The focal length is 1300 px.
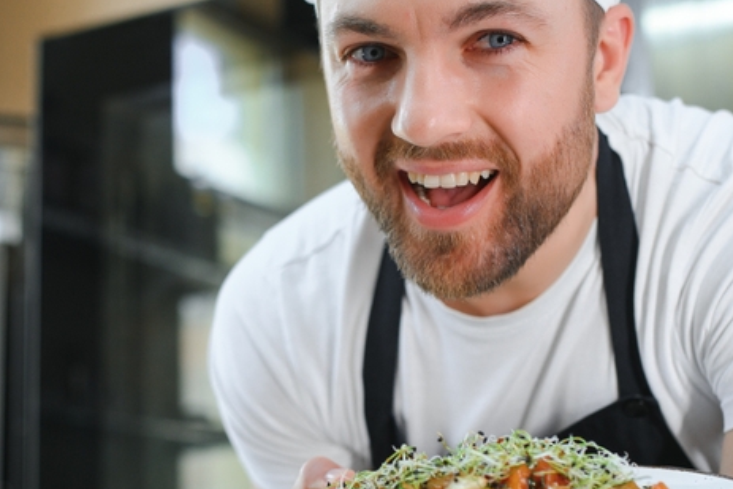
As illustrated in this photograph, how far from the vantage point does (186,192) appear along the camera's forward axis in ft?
7.96

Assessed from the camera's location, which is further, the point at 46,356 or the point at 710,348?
the point at 46,356

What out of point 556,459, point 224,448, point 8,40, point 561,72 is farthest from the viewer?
point 8,40

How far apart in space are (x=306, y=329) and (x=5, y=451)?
1.37 metres

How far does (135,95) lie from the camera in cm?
251

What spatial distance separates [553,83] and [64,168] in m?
1.58

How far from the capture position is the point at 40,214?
8.20 ft

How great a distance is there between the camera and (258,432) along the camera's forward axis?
1401mm

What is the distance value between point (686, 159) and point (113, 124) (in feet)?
4.89

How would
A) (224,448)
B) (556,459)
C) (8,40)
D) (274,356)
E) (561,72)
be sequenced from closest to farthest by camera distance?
(556,459) → (561,72) → (274,356) → (224,448) → (8,40)

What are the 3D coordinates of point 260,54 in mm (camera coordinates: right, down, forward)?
(-196, -347, 2402)

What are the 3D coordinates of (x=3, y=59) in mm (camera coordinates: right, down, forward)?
(-1182, -604, 4213)

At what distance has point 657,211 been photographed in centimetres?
124

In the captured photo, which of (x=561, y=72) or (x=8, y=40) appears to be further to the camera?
(x=8, y=40)

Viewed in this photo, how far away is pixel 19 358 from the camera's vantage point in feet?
8.44

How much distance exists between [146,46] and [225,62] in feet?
0.61

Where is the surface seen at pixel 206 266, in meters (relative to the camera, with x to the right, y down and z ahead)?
(-0.30, 0.04, 2.39)

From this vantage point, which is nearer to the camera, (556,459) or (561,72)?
(556,459)

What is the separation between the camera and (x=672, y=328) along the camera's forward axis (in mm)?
1193

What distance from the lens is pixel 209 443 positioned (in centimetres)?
237

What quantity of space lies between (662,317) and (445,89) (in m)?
0.31

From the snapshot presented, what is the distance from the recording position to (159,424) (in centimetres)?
240

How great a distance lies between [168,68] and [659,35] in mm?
919
